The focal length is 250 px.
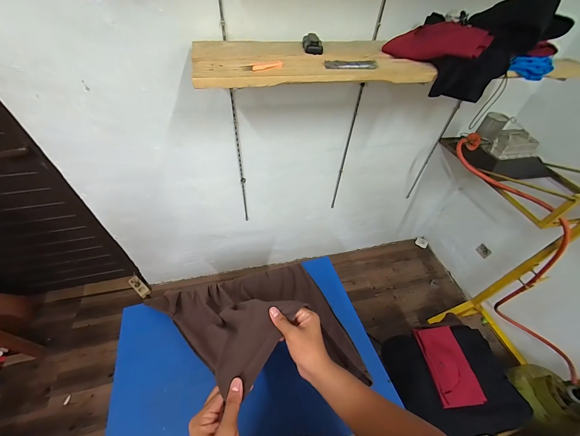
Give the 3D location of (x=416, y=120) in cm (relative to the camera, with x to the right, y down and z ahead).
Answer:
(57.1, -43.8, 111.2)

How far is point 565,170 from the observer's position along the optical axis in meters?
1.072

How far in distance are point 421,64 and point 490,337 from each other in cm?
163.0

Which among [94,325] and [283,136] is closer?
[283,136]

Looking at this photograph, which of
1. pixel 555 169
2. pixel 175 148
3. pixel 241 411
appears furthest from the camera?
pixel 555 169

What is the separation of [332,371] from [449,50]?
80.1cm

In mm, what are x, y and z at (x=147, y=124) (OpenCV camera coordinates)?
(-512, -337, 888)

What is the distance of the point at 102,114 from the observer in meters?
0.836

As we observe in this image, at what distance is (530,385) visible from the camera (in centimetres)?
111.3

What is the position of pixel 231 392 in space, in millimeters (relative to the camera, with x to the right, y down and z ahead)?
(-90, 272, 385)

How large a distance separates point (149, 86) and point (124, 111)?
126mm

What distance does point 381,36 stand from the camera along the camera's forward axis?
2.886 ft

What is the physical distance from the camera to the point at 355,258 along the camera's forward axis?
71.02 inches

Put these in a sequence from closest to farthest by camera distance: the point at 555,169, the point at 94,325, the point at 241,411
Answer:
the point at 241,411 → the point at 555,169 → the point at 94,325

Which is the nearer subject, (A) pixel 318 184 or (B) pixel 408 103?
(B) pixel 408 103

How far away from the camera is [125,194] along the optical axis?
1096 mm

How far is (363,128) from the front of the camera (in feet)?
3.668

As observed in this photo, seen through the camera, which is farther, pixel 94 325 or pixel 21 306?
pixel 94 325

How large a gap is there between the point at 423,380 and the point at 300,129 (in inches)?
46.03

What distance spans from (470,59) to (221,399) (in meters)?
0.891

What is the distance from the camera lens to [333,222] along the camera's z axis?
5.227 feet

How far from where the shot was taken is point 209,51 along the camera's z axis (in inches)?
26.10

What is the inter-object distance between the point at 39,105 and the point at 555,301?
6.746 ft
